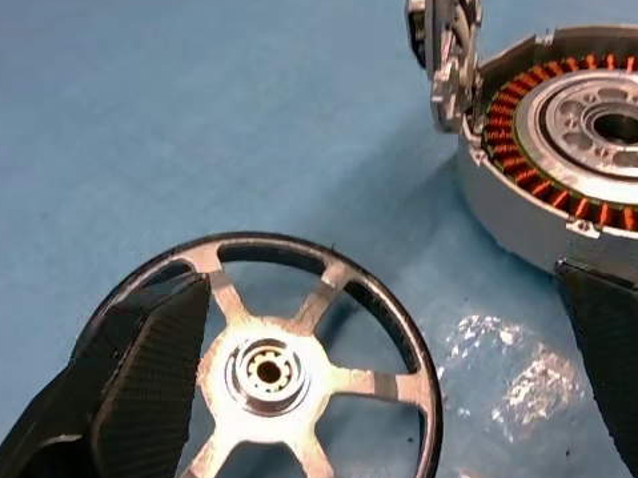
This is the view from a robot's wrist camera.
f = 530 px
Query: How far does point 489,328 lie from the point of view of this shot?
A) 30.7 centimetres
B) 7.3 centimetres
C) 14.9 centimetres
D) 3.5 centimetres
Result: C)
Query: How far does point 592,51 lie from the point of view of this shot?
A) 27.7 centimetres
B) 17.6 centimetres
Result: B)
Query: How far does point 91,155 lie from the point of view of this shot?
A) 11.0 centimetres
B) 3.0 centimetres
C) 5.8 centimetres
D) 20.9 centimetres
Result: D)
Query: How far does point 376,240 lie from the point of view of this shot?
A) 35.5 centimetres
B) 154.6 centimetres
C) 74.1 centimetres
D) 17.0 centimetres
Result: D)
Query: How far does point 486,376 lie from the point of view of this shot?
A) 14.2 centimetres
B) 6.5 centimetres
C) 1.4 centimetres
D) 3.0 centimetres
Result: A)
